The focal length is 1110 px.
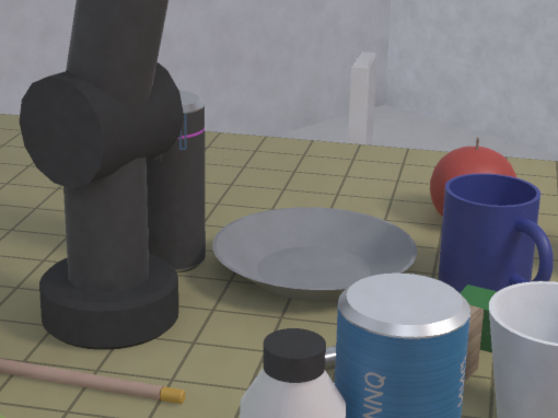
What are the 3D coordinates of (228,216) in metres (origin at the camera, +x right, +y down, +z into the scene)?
(-0.044, 0.006, 0.971)

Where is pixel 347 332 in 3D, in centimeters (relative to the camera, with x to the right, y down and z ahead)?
(3.3, 6.0, 54.3)

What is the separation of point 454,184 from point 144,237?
243 mm

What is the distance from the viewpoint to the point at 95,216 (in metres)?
0.730

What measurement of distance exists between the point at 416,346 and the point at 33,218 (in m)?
0.515

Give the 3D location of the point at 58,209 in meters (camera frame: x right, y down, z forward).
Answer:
(-0.193, 0.000, 0.978)

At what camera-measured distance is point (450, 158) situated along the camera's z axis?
93.5 cm

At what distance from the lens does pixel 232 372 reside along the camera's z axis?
72.3 centimetres

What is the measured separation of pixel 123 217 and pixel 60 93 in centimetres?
9.4

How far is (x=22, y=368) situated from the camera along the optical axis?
0.709m

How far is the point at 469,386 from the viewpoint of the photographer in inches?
28.01

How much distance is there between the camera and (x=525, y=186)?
2.749 ft

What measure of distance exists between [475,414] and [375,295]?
0.167 m

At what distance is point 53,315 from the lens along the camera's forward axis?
749mm

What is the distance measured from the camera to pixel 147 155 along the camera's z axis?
739 millimetres

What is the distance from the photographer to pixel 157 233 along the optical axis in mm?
845
